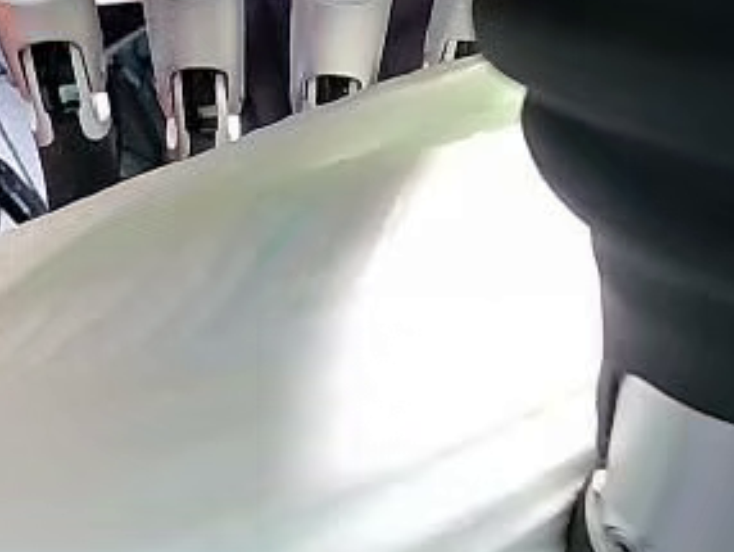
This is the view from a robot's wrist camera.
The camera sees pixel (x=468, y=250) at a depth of 11.7 centimetres.
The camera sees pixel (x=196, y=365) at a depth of 10.6 centimetres.
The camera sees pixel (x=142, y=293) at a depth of 10.7 centimetres.
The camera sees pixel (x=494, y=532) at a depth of 10.9 centimetres.
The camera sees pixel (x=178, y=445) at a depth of 10.2 centimetres.
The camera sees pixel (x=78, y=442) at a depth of 9.7 centimetres.
